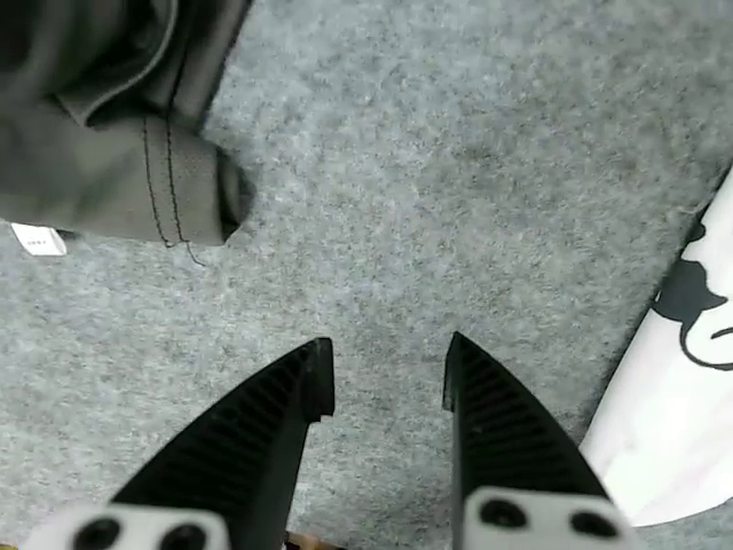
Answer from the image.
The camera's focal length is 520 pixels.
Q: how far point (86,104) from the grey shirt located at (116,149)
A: 0.6 in
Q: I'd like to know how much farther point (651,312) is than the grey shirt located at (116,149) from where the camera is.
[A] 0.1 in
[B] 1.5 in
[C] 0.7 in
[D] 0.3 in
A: B
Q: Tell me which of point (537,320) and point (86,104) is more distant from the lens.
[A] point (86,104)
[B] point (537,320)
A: B
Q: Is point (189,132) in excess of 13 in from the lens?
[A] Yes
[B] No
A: B
